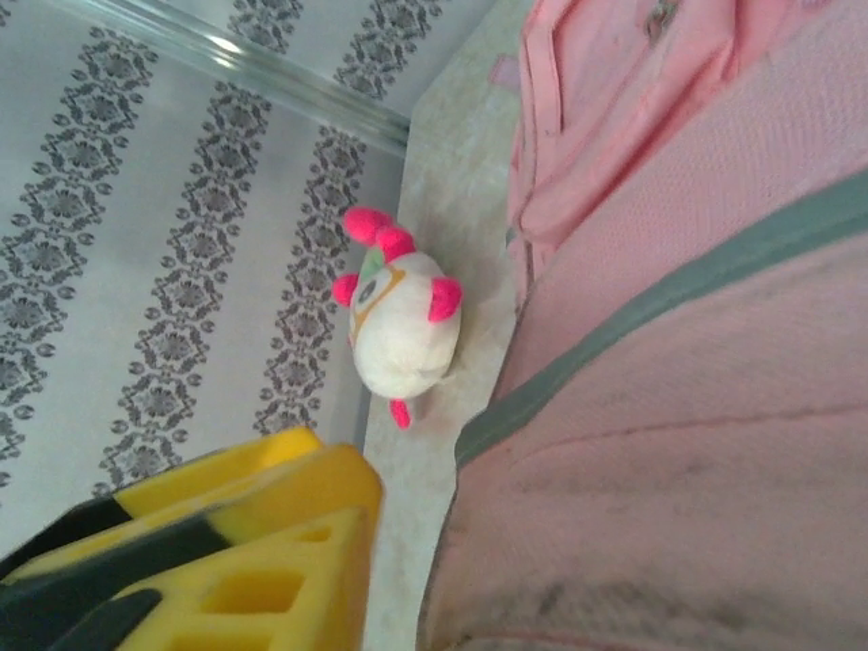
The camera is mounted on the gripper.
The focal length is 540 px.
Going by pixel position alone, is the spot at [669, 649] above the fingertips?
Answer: No.
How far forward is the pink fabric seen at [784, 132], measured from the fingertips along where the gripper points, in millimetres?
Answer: Around 56 millimetres to go.
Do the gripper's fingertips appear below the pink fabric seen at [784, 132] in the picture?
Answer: Yes.
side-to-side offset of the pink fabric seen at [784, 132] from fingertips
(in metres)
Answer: Roughly 0.078 metres right.
